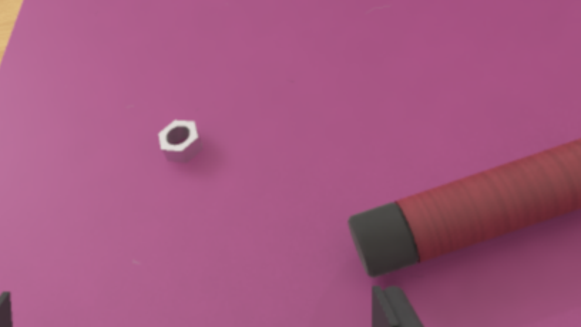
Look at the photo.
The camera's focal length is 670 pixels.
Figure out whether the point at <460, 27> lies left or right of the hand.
right
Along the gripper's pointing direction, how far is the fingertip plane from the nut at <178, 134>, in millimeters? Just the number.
87
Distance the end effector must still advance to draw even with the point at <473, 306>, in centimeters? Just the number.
1.8
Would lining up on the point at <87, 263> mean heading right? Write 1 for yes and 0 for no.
0
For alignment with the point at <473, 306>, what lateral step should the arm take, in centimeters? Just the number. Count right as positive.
+6.9
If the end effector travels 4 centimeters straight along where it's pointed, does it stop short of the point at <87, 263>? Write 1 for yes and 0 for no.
1
